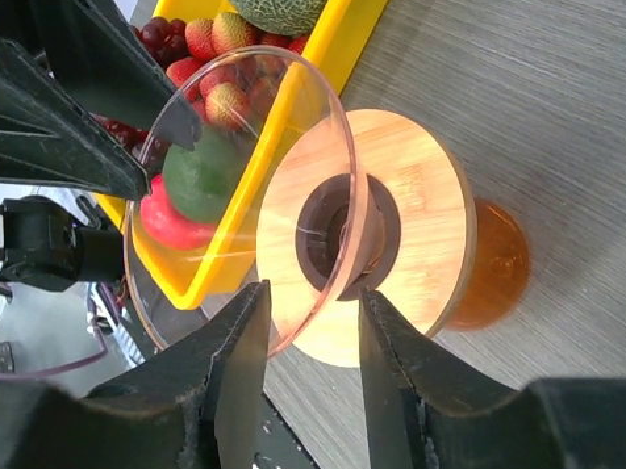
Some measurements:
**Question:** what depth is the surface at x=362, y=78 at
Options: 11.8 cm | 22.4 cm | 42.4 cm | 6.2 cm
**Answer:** 42.4 cm

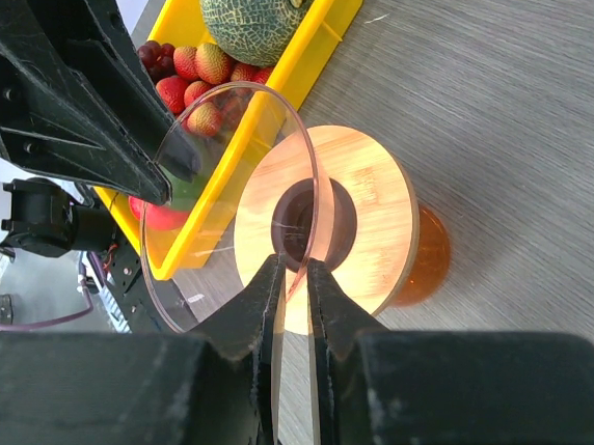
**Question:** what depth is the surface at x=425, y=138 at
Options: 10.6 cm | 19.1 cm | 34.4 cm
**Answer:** 34.4 cm

